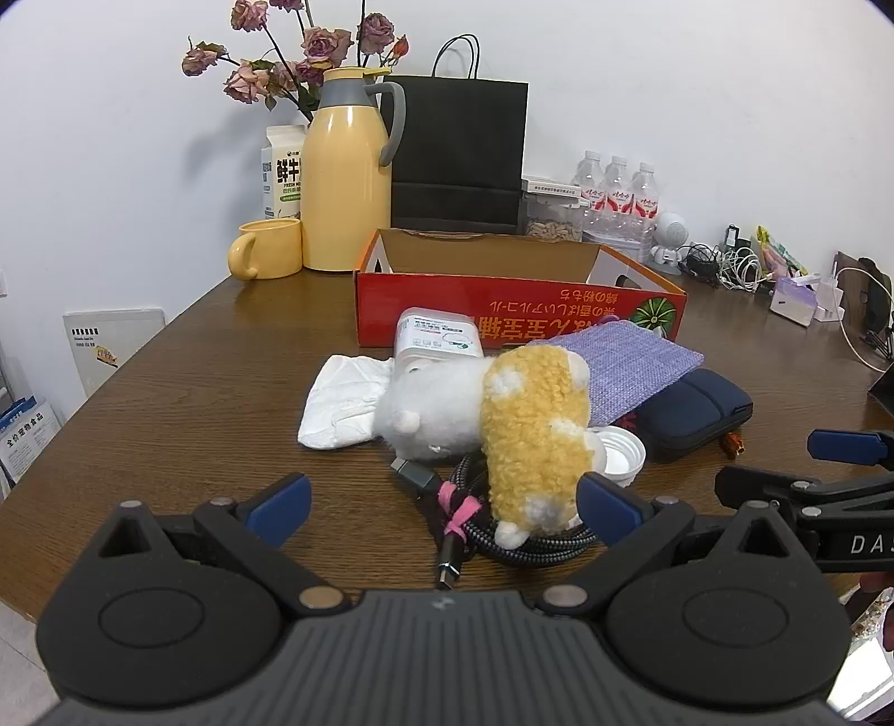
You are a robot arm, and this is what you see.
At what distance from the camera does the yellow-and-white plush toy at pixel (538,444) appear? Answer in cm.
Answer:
17.6 centimeters
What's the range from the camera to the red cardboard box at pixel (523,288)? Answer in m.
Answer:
0.356 meters
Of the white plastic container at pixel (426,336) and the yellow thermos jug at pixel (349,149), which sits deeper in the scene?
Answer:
the yellow thermos jug
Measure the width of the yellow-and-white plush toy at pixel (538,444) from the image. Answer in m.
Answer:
0.053 meters
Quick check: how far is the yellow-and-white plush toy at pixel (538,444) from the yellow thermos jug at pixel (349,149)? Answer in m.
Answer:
0.505 meters
